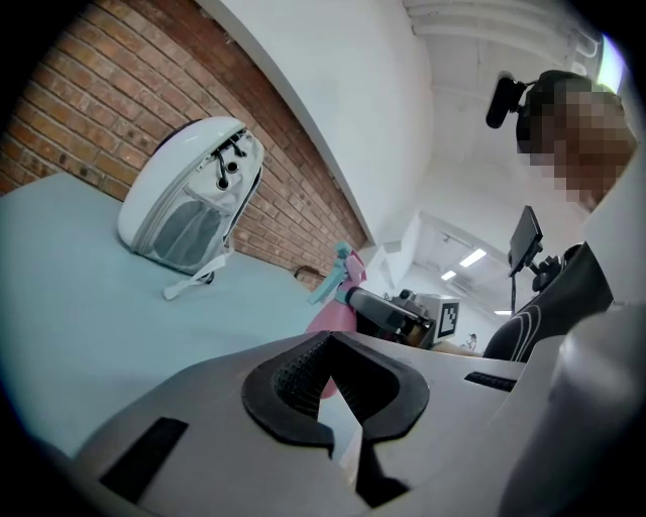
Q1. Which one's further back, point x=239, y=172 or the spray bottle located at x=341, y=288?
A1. point x=239, y=172

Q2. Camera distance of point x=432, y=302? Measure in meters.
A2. about 0.19 m

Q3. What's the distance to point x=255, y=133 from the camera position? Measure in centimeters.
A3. about 49 cm

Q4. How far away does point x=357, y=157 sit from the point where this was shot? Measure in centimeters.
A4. about 79 cm

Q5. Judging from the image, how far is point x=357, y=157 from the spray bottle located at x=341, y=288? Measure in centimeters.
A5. about 89 cm

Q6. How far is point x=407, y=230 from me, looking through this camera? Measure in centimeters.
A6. about 162 cm

